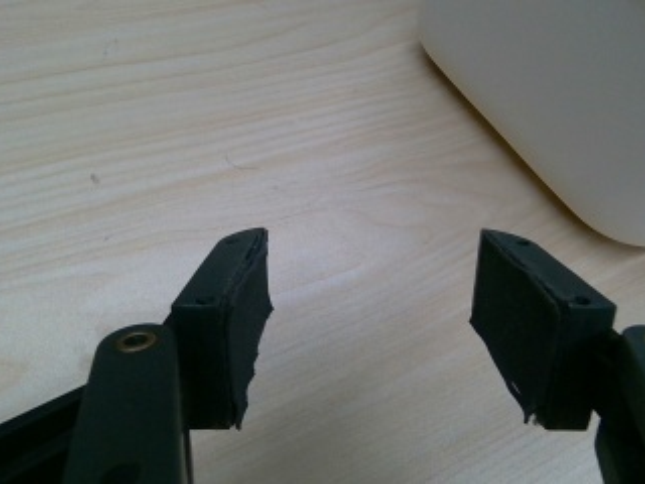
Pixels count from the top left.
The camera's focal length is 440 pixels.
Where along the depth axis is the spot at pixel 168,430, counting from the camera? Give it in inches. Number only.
2
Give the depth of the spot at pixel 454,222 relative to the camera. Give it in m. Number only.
0.18
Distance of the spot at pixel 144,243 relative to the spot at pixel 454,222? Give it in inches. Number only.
5
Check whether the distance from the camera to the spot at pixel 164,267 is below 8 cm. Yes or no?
No
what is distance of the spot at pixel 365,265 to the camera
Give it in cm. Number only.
16
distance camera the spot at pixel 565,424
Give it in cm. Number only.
8
